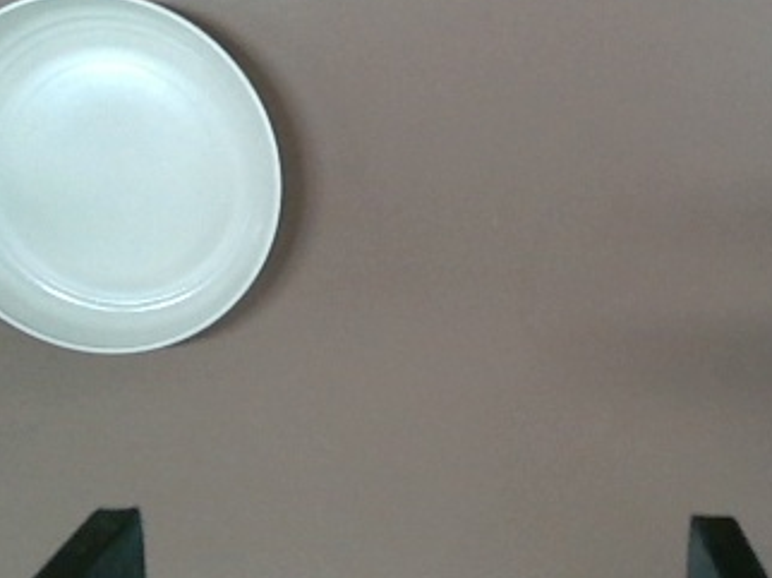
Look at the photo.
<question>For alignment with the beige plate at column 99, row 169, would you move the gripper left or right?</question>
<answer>That's left.</answer>
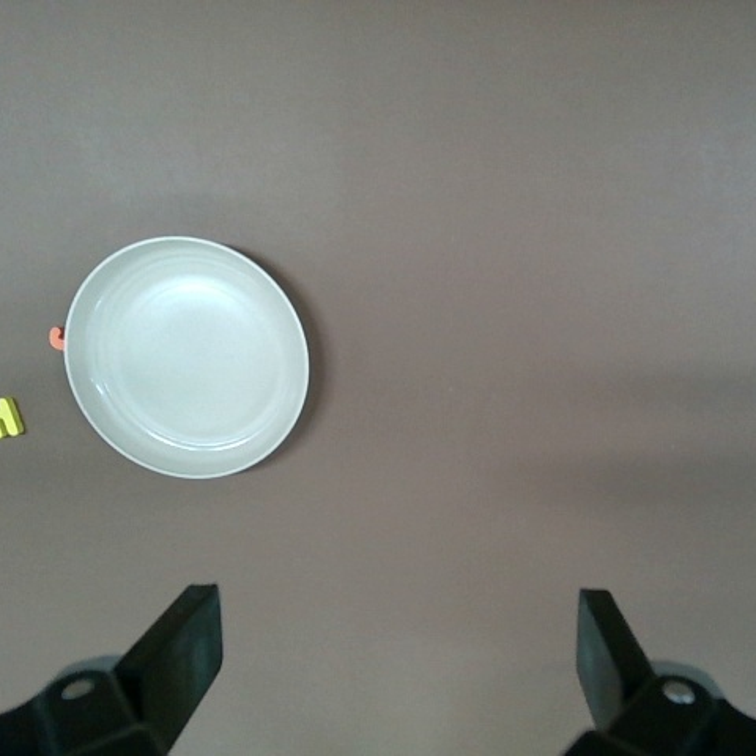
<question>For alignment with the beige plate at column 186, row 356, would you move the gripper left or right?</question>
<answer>That's left.</answer>
